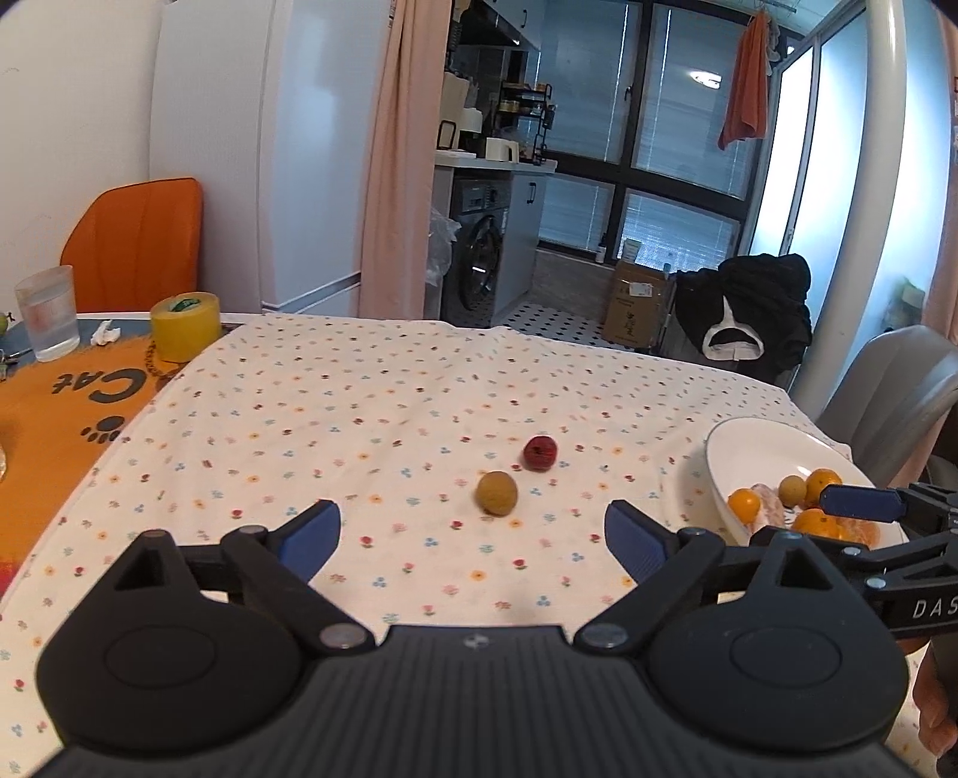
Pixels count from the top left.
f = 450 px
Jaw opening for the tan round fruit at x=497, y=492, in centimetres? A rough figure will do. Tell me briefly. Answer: Somewhere near 3 cm.
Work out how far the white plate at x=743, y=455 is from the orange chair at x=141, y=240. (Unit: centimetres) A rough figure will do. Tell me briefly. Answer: About 116 cm.
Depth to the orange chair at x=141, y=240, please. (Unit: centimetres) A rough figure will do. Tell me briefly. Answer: Somewhere near 76 cm.
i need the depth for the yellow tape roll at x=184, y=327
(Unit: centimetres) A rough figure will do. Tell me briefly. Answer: The camera is 37 cm from the yellow tape roll at x=184, y=327.
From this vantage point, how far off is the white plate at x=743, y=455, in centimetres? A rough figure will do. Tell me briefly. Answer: Depth: 33 cm.
